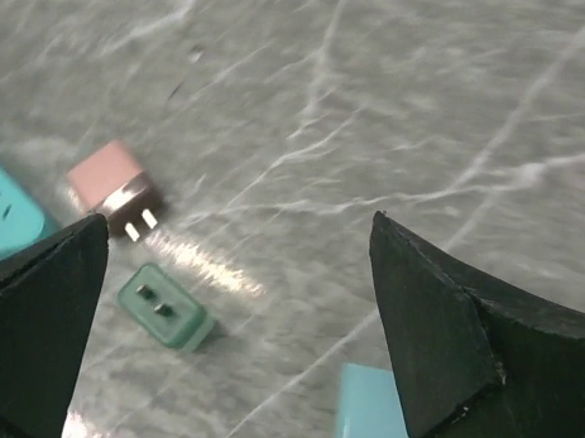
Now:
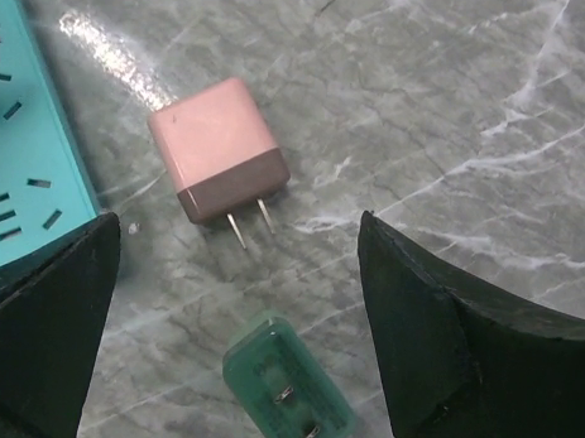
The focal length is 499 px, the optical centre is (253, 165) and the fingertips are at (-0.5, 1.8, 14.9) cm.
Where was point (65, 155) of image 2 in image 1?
[19, 199]
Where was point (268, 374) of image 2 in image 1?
[143, 292]
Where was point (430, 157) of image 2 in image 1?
[256, 160]
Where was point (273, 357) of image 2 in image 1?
[145, 282]
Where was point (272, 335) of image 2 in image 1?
[144, 270]
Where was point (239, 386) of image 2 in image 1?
[127, 304]
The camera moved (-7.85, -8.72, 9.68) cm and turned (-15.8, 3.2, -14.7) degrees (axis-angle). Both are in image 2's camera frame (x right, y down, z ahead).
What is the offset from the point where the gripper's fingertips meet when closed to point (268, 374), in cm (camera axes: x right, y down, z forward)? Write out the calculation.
Same point in image 1: (143, 292)
Lens distortion: small
With the camera's turn undone = (143, 292) rotated by (15.8, -3.2, 14.7) degrees = (105, 119)
Shift in y = 119 - 374 = -255 px
Pixels from centre = 119 - 165 = -46 px
Depth = (focal length × move down - pixels from centre × move ahead) / shift = (499 × (-8.72) - (-46) × 9.68) / (-255) = (-4351.28 - (-445.28)) / (-255) = -3906 / (-255) = 15.3 cm
Right of the camera = (x - centre x) × depth / focal length = (268 - 253) × 15.3 / 499 = 0.5 cm
Down from the camera = (y - centre y) × depth / focal length = (374 - 165) × 15.3 / 499 = 6.4 cm
Offset = (right, down, depth) - fingertips = (0.5, 6.4, 15.3) - (-0.5, 1.8, 14.9) = (1.0, 4.6, 0.4) cm
Between the fingers? no
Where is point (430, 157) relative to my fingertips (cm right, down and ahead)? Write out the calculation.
Same point in image 1: (256, 160)
Lens distortion: small
With the camera's turn undone = (256, 160) rotated by (15.8, -3.2, 14.7) degrees = (247, 17)
Shift in x = 247 - 430 = -183 px
Pixels from centre = 247 - 253 = -6 px
Depth = (focal length × move right - pixels from centre × move ahead) / shift = (499 × (-7.85) - (-6) × 9.68) / (-183) = (-3917.15 - (-58.08)) / (-183) = -3859.07 / (-183) = 21.1 cm
Right of the camera = (x - centre x) × depth / focal length = (430 - 253) × 21.1 / 499 = 7.5 cm
Down from the camera = (y - centre y) × depth / focal length = (157 - 165) × 21.1 / 499 = -0.3 cm
Offset = (right, down, depth) - fingertips = (7.5, -0.3, 21.1) - (-0.5, 1.8, 14.9) = (8.0, -2.1, 6.2) cm
Between the fingers? no
